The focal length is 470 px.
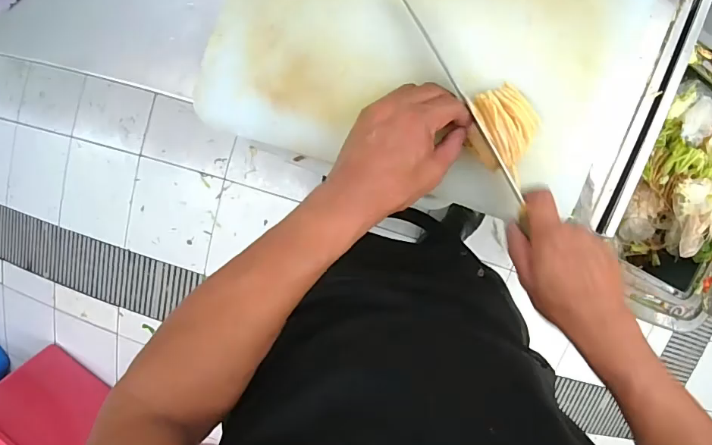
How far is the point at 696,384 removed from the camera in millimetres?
1385

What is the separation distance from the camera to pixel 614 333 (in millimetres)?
313

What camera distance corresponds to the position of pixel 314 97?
1.389ft

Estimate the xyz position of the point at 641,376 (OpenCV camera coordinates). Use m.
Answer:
(0.216, 0.115, 0.293)

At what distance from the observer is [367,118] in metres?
0.362

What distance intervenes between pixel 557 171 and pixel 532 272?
12.1 cm

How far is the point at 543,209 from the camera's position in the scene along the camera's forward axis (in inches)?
14.29

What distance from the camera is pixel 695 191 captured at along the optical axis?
60.4cm

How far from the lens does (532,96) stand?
1.335 feet

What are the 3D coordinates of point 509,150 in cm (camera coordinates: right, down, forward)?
(13.9, -7.0, 41.3)

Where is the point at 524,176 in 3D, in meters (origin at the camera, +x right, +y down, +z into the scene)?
(0.157, -0.046, 0.419)

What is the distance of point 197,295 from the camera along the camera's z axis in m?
0.324

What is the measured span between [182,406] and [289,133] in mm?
260

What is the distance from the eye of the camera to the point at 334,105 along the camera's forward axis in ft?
1.389
